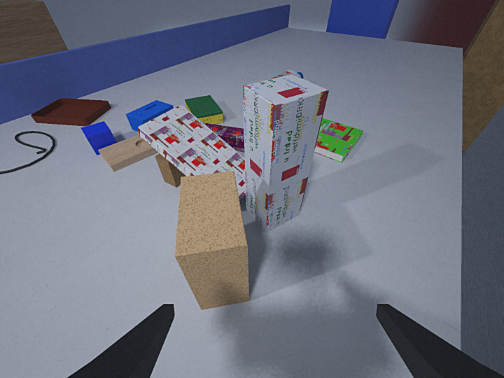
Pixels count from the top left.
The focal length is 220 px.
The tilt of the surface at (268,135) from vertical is 0°.
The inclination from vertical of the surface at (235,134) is 88°.
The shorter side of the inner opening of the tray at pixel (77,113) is 11 cm.
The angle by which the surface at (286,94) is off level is 0°.
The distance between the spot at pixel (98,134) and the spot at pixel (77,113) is 24 cm.
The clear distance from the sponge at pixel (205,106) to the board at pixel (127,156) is 10 cm.
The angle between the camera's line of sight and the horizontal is 45°.
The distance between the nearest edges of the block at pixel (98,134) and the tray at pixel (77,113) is 10 cm.
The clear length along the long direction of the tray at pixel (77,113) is 15 cm.
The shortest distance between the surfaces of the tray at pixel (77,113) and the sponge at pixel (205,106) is 21 cm.
